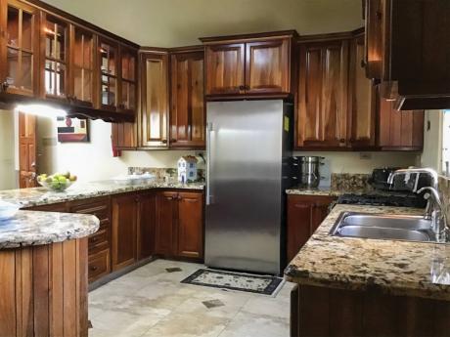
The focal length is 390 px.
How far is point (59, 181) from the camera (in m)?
3.336
